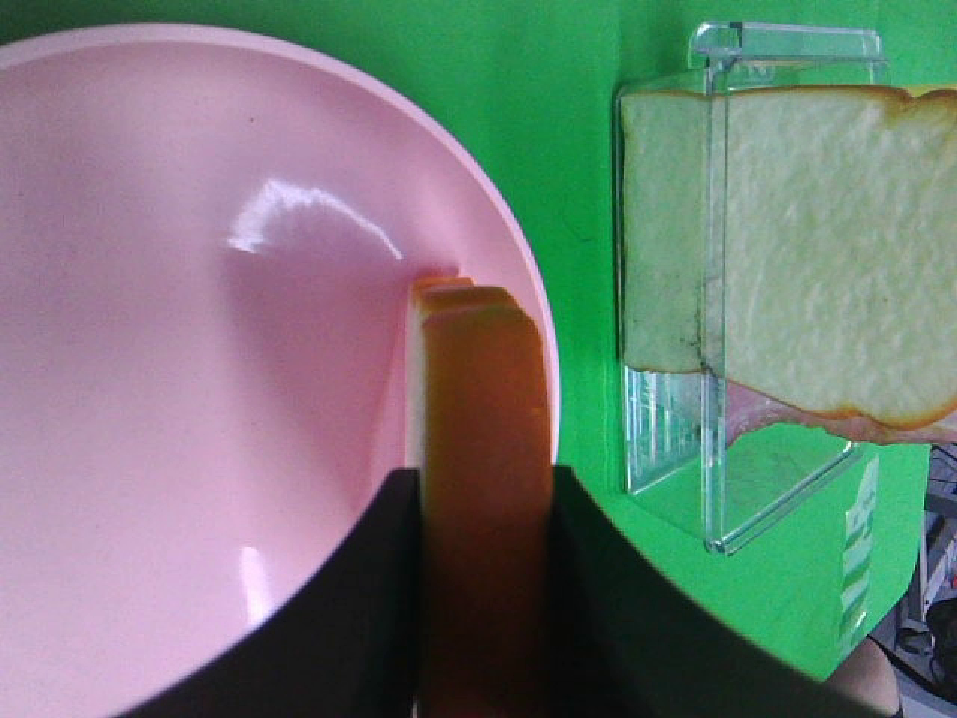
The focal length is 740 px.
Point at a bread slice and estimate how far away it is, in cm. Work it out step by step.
Pixel: (842, 208)
Opposite edges: (789, 89), (789, 404)
Size in the image = 404 − 89 = 315 px
True size ≈ 10.0 cm
Distance from the camera = focal length × true size ÷ size in the image = 740 × 10.0 ÷ 315 = 23.5 cm
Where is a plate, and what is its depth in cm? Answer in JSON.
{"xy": [228, 205], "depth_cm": 18.5}
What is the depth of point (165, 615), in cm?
18.9
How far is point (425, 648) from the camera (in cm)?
9.1
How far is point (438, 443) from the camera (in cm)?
9.5
